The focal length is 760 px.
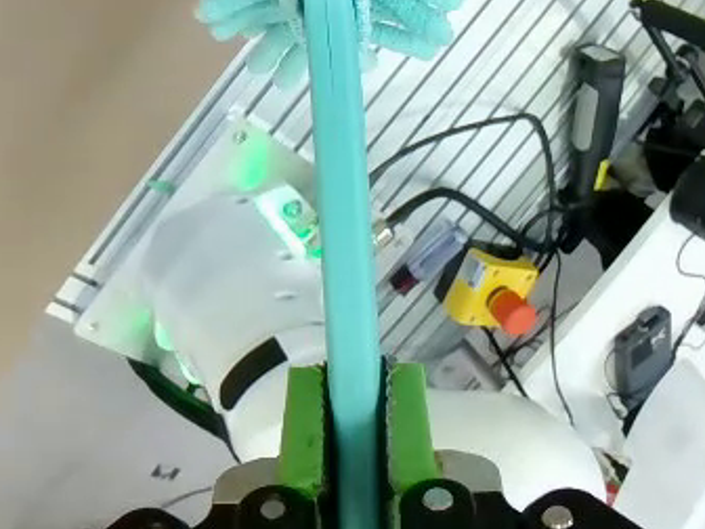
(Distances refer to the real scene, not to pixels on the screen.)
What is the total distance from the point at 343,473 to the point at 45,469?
171.5cm

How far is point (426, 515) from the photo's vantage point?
4.07 inches

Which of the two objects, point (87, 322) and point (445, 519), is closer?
point (445, 519)

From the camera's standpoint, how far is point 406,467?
0.117m

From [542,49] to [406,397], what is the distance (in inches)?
25.02

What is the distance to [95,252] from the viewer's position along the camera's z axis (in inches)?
23.70

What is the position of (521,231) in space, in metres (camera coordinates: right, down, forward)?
(0.183, -0.033, 0.814)

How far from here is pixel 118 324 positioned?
638 millimetres

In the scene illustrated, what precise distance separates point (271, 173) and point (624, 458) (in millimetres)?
484

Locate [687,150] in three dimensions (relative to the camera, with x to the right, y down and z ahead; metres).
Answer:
(0.357, -0.115, 0.752)

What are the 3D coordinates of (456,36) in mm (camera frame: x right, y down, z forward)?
(94, -200, 649)

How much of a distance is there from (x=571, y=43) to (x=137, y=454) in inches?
55.58

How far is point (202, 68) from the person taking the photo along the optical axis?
16.27 inches

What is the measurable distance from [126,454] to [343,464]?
67.73 inches

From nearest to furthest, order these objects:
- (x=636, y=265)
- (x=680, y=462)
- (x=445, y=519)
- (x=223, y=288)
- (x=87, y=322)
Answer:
(x=445, y=519) < (x=223, y=288) < (x=87, y=322) < (x=680, y=462) < (x=636, y=265)

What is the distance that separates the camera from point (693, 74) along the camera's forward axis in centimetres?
68.9

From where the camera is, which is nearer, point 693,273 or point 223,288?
point 223,288

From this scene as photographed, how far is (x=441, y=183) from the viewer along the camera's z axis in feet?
2.385

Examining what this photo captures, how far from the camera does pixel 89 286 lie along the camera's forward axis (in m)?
0.617

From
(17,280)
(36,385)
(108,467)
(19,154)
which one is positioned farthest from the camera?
(108,467)

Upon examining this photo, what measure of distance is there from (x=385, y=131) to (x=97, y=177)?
0.310 m

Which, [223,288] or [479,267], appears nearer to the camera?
[223,288]

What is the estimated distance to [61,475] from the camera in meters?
1.664
